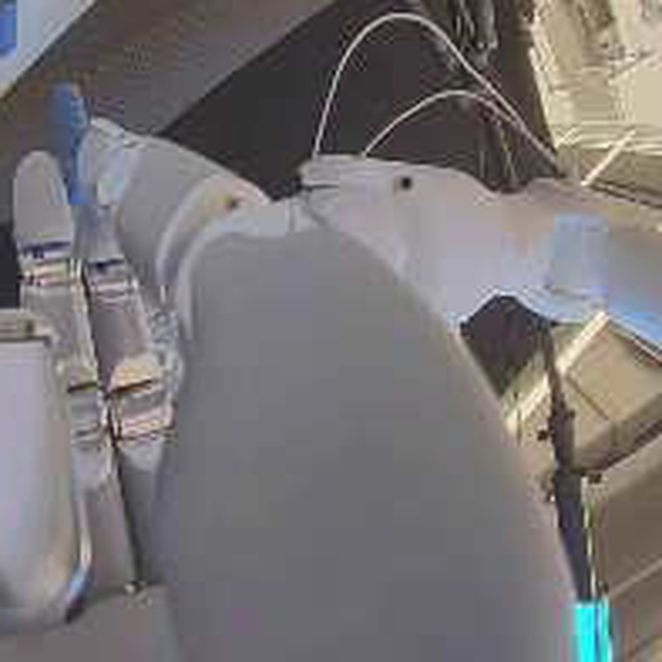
**Please tell me the depth of the surface at column 176, row 85 as seen from the camera.
Options: 118.5 cm | 75.6 cm | 48.3 cm | 185.8 cm**
48.3 cm

**Estimate how far from the lens the surface at column 11, row 99 is.
Options: 23.9 cm | 16.7 cm**
23.9 cm

**Based on this photo, what's the distance between the surface at column 519, row 226 and the surface at column 176, row 85?
Options: 23.7 cm | 39.2 cm**
39.2 cm

**Assess if the surface at column 179, row 99 is at a larger distance from the camera than the surface at column 579, row 300.
Options: Yes | No**
Yes

**Which has the lower depth value, the surface at column 189, row 75 or the surface at column 441, row 257?
Options: the surface at column 189, row 75 | the surface at column 441, row 257**
the surface at column 441, row 257

**How far from the camera would you say the surface at column 519, row 226 is?
Options: 40.2 cm | 167.0 cm | 81.9 cm**
40.2 cm

